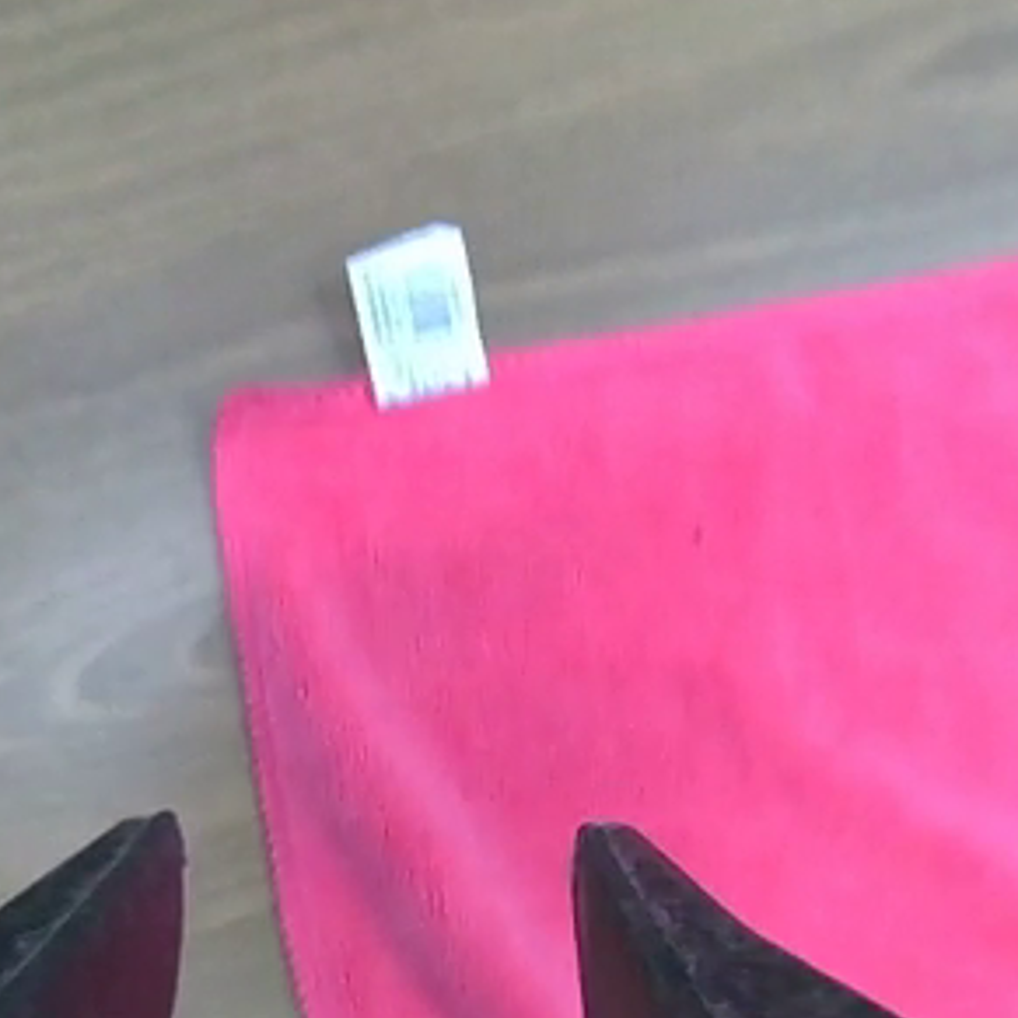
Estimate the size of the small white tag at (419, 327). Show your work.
Physical size ≈ 3.4 cm
Edges: (400, 235), (434, 392)
Apparent size = √((434 - 400)² + (392 - 235)²) = 161 px
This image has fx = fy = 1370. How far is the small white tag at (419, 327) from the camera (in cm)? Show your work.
Depth = focal length · physical size / apparent size = 1370 · 3.4 / 161 = 28.9 cm
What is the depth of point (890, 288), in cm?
30.6
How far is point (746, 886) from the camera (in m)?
0.31
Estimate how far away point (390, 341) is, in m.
0.29
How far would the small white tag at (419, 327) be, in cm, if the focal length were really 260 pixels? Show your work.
Depth = focal length · physical size / apparent size = 260 · 3.4 / 161 = 5.5 cm
